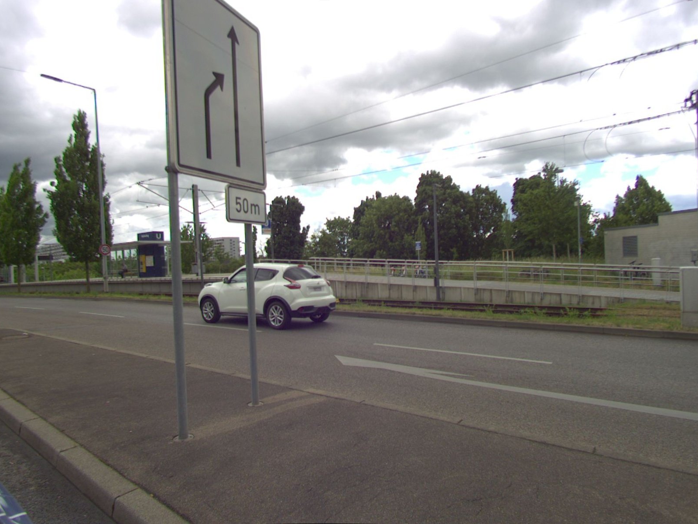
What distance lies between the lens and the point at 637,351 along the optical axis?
7.23 metres

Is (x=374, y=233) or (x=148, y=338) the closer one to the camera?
(x=148, y=338)

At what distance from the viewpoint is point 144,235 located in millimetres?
34258

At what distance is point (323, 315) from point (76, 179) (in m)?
22.3

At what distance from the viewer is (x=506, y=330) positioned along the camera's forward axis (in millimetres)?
9674

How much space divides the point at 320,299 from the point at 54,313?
11680 mm

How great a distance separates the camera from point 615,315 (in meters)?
11.1

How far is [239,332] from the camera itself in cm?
1006

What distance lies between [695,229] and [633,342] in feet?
71.6

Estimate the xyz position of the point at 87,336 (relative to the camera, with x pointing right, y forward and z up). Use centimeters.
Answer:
(-601, 973, -167)

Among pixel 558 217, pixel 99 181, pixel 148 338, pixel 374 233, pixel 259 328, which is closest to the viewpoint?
pixel 148 338

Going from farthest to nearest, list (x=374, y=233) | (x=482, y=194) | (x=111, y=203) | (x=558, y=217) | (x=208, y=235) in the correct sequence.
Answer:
(x=208, y=235) → (x=482, y=194) → (x=374, y=233) → (x=558, y=217) → (x=111, y=203)

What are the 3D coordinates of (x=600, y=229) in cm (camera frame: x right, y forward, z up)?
(2073, 3701, 259)

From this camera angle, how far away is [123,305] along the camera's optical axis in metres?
18.4

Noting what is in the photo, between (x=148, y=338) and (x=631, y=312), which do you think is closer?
(x=148, y=338)

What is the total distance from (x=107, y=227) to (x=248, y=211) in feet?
82.7

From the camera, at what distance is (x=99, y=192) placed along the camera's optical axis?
25291 millimetres

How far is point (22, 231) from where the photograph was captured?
3080 cm

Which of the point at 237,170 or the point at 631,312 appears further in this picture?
the point at 631,312

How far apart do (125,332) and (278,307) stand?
3.79m

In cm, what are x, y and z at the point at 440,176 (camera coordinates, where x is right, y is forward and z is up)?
(995, 4779, 899)

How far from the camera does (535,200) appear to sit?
3255cm

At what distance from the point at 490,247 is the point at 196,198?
30.0 meters
